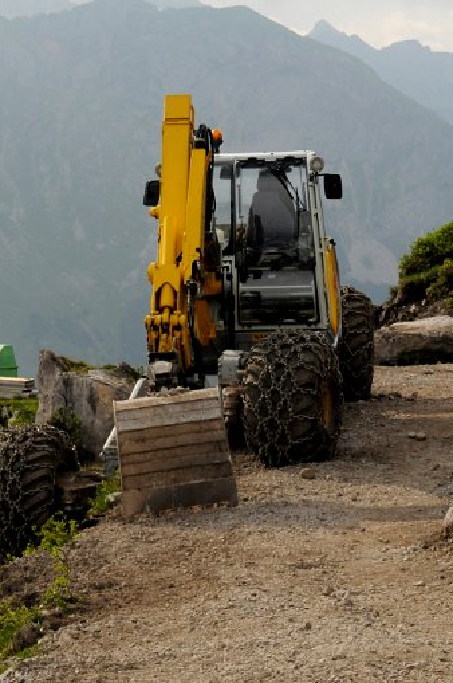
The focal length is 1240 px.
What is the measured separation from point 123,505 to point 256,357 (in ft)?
7.82

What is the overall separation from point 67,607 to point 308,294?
24.5 feet

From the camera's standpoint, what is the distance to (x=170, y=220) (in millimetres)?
12401

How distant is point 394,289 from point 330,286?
1831cm

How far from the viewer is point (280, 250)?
48.3ft

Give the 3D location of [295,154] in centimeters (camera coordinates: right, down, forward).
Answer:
(85, -229, 1521)

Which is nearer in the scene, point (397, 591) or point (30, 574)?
point (397, 591)

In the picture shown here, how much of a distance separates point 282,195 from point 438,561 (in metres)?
7.58

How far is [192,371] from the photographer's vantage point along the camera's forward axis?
12.7m

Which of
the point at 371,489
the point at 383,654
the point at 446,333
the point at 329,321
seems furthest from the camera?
the point at 446,333

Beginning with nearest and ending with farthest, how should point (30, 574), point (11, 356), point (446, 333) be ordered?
point (30, 574) < point (446, 333) < point (11, 356)

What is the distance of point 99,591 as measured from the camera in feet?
26.7

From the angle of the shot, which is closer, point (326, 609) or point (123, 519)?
point (326, 609)

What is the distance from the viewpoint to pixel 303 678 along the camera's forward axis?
20.0ft

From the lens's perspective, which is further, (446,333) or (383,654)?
(446,333)

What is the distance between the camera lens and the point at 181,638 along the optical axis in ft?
23.2

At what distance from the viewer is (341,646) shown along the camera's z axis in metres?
6.56

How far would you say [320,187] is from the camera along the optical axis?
14899 millimetres

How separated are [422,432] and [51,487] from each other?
15.0 ft

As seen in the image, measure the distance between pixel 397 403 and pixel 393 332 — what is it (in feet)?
25.5

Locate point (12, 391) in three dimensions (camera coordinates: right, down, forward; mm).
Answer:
(-5768, 1339, 33359)

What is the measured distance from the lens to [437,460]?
1252cm

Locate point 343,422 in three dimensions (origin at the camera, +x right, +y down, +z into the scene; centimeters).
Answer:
(144, 98, 1530)
